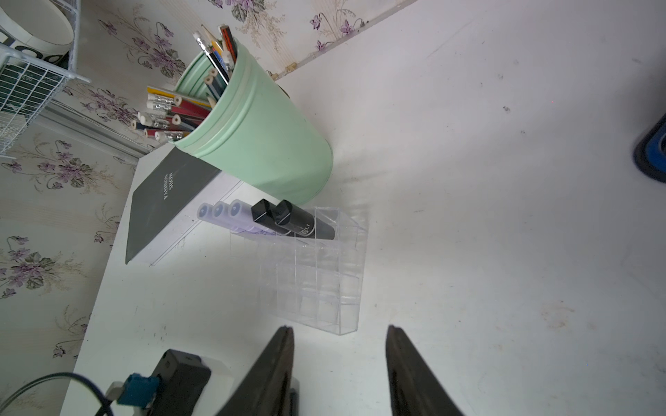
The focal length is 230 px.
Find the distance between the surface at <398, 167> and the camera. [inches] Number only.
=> 10.4
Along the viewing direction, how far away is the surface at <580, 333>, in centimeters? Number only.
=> 16.0
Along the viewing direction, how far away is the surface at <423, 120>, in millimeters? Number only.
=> 267
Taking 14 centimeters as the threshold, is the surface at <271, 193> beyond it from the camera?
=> yes
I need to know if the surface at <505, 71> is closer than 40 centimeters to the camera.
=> yes
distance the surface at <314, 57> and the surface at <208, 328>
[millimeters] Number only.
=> 453
